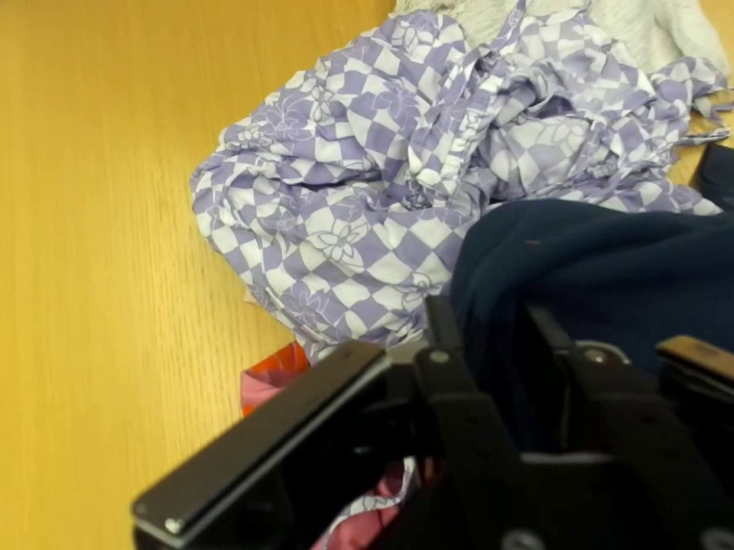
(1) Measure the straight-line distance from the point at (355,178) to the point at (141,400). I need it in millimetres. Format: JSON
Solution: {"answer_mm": 230}
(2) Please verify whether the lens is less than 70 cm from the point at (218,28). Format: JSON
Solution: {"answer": true}
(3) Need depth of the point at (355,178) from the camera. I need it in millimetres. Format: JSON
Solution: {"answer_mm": 305}
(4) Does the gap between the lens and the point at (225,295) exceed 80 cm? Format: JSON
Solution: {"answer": false}
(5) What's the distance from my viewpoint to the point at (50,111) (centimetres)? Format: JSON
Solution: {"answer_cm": 48.5}
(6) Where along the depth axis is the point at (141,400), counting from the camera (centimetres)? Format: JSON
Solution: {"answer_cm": 40.4}
